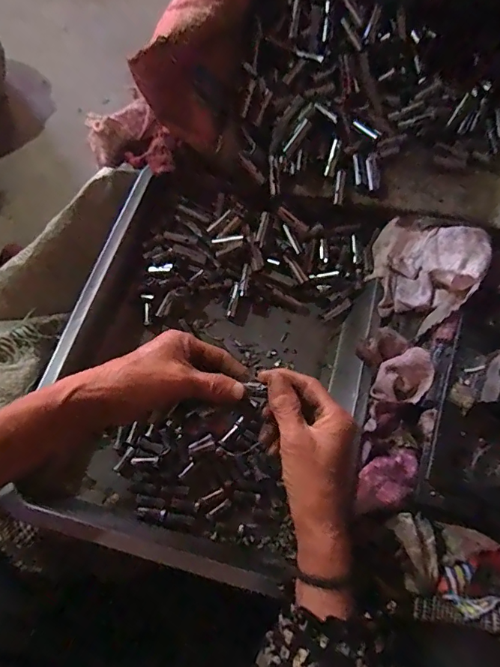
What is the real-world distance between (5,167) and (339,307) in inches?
38.43

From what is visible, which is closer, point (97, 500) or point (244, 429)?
point (97, 500)

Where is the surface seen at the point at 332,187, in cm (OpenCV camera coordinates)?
(8.4, -14.9, 44.6)

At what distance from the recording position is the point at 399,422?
387 mm

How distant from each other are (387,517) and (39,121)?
1166 millimetres

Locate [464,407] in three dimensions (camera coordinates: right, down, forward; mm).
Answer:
(179, 62, 361)

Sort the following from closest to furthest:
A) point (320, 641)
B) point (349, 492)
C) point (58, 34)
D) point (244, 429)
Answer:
point (320, 641) → point (349, 492) → point (244, 429) → point (58, 34)

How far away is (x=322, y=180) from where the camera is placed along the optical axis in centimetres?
44.5

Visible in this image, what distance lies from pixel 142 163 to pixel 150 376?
26.7 cm

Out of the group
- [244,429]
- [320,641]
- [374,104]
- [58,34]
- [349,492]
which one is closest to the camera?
[320,641]

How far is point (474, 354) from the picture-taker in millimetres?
380

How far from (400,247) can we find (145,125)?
301mm

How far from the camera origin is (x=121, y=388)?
0.308 meters

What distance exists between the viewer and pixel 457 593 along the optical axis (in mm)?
334

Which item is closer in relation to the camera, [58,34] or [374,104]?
[374,104]

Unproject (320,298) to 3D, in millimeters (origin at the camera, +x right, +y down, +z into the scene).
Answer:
(77, -38, 471)

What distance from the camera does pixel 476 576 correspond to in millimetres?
356

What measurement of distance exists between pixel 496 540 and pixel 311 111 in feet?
1.422

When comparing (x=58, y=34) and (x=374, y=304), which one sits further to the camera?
(x=58, y=34)

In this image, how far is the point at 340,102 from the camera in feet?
1.484

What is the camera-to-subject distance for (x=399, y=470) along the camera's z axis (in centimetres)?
36.8

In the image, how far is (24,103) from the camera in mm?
1041
